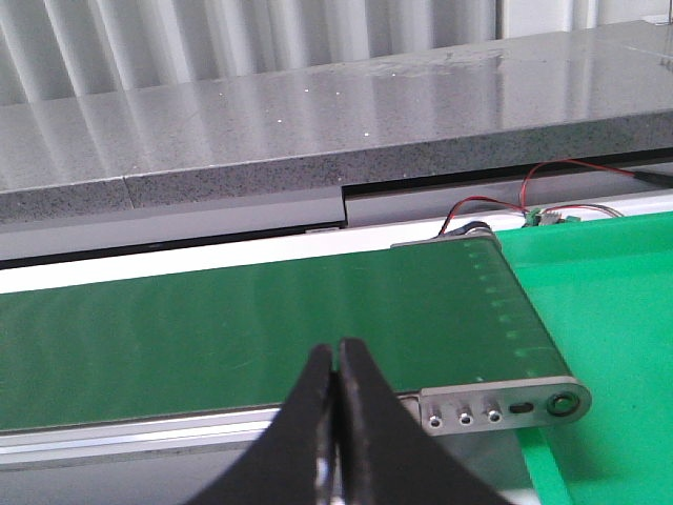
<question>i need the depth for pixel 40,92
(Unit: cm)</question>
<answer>Roughly 105.4 cm.</answer>
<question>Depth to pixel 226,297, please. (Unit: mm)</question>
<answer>Roughly 362 mm.</answer>
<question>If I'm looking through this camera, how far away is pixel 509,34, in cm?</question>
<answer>Roughly 100.0 cm.</answer>
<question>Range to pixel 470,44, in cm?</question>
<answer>Roughly 99.8 cm.</answer>
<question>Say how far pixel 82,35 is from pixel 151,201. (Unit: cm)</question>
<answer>Roughly 63.0 cm.</answer>
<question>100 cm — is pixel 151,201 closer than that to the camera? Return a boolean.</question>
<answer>True</answer>
